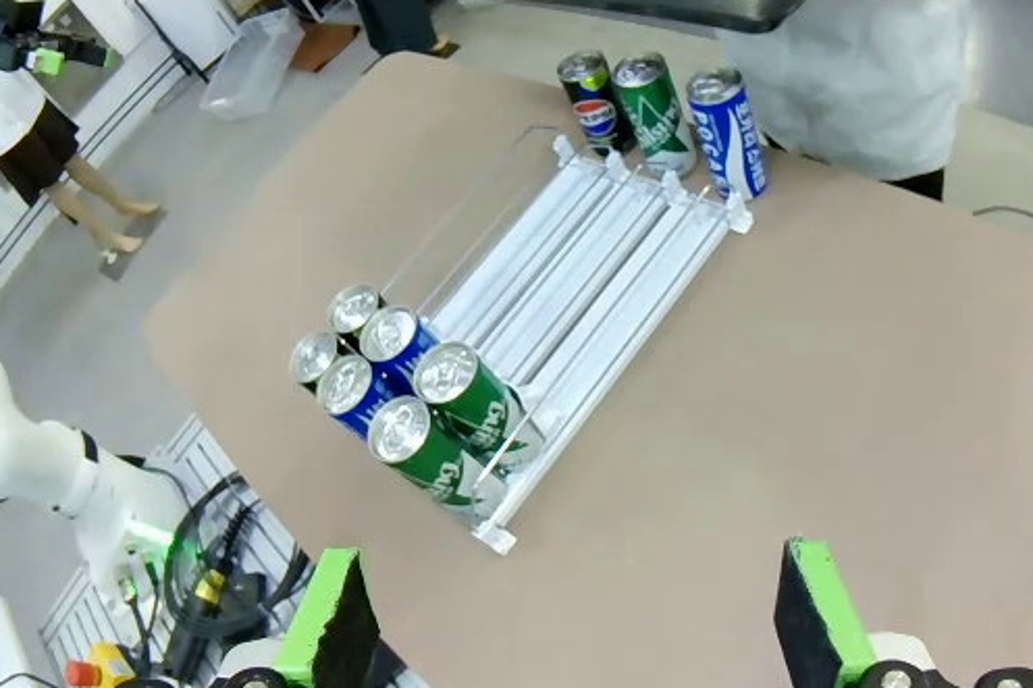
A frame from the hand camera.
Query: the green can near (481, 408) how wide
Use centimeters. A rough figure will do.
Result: 5
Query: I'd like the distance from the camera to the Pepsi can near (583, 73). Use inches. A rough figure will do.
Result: 28
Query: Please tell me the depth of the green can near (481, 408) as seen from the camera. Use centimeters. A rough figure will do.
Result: 55
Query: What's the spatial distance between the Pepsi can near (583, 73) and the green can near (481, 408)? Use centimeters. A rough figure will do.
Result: 36
